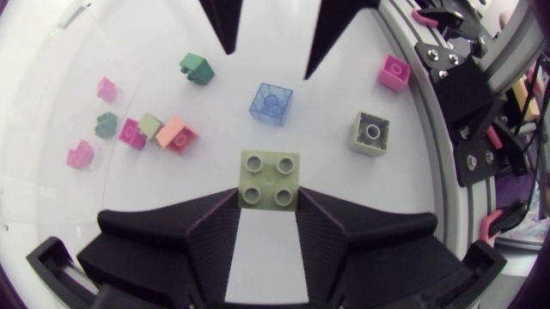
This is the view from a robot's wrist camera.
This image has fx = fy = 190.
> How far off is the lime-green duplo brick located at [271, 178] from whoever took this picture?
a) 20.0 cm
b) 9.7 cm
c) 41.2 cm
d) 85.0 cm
b
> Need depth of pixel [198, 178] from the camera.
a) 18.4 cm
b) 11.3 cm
a
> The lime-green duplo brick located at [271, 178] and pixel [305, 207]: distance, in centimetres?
2.4 cm
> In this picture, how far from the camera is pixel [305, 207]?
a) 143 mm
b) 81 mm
b
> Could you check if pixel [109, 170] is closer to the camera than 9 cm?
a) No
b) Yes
a
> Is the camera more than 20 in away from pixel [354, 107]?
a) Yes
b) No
b
